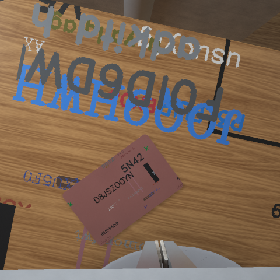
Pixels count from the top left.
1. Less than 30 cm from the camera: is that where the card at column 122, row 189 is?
Yep
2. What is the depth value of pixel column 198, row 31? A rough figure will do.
82 cm
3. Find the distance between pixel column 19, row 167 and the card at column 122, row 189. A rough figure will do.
9 cm
